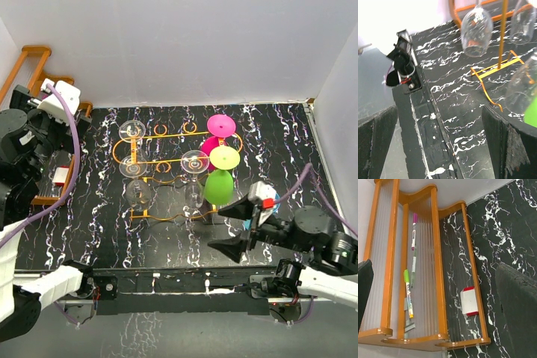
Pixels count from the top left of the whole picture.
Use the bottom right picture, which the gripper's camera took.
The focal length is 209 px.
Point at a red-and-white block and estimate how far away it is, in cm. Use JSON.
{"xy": [469, 301], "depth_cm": 59.7}
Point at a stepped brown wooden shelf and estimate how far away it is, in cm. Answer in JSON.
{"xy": [439, 271], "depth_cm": 53.6}
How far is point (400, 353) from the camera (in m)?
0.512
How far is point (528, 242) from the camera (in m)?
0.594
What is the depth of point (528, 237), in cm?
60.1
